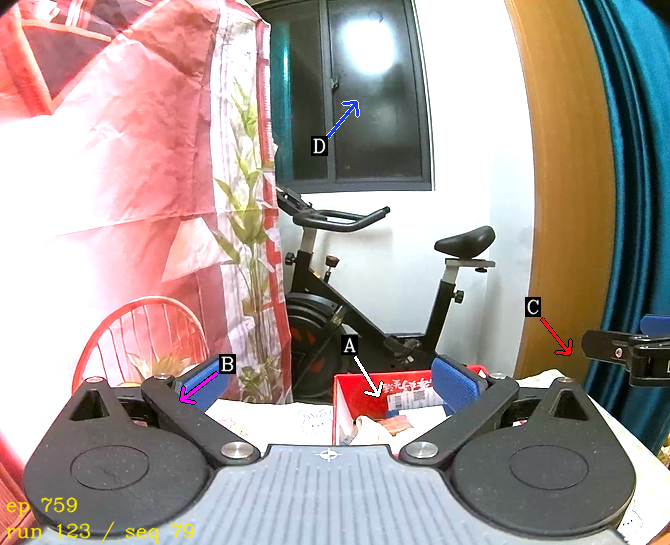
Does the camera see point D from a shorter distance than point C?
no
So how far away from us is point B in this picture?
approx. 7.8 centimetres
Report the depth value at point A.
approx. 59.6 centimetres
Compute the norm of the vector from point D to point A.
approx. 145.8 centimetres
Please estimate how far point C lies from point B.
approx. 112.8 centimetres
